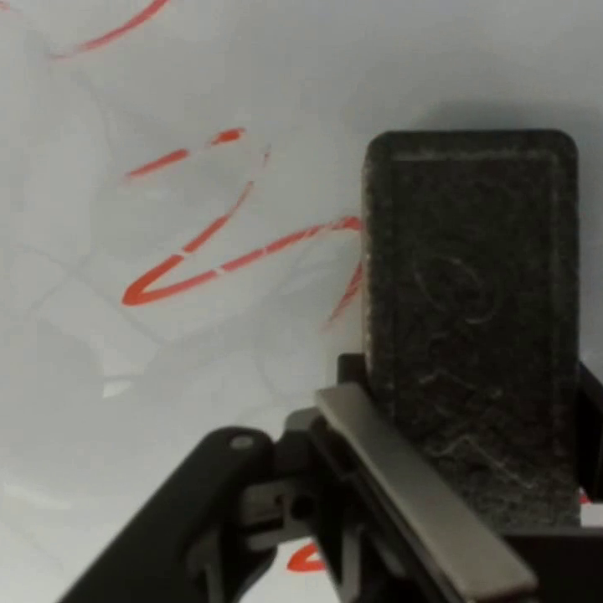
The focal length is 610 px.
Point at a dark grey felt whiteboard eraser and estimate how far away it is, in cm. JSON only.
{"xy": [469, 191], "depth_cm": 13.7}
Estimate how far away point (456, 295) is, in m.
0.138
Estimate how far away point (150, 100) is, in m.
0.184
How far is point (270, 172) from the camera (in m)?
0.179
